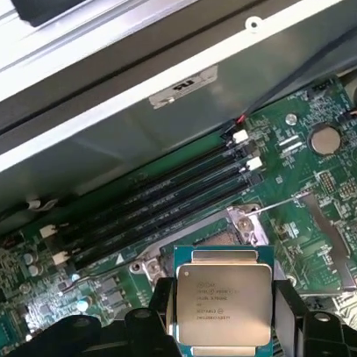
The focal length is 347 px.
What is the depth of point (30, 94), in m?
0.10
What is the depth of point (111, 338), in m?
0.10
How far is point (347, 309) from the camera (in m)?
0.24
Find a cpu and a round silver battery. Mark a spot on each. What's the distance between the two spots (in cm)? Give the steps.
Cpu: at (222, 298), depth ≈ 13.8 cm
Round silver battery: at (324, 141), depth ≈ 24.3 cm
Gap in the image plane ≈ 11.2 cm
Depth gap = 24.3 - 13.8 = 10.5 cm
Straight-line distance = sqrt(gap in the image plane^2 + depth gap^2) = sqrt(11.2^2 + 10.5^2) = 15.4 cm
